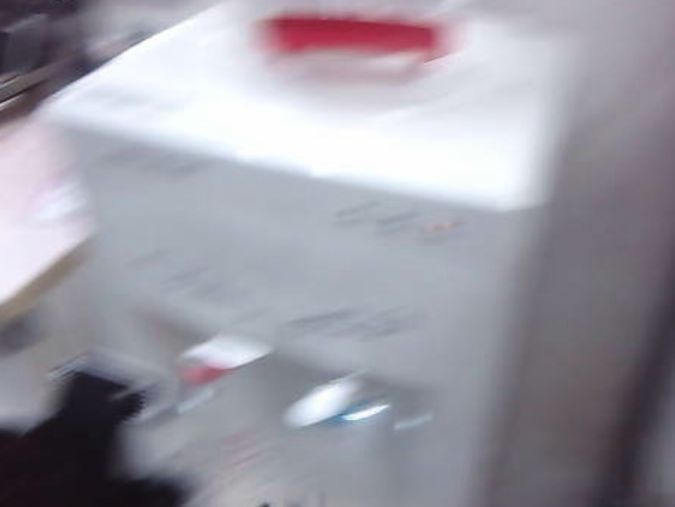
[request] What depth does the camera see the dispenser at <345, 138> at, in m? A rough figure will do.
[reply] 0.39 metres
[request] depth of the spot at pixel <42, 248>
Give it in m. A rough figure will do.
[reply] 0.65 metres
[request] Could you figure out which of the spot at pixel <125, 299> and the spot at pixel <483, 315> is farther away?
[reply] the spot at pixel <125, 299>
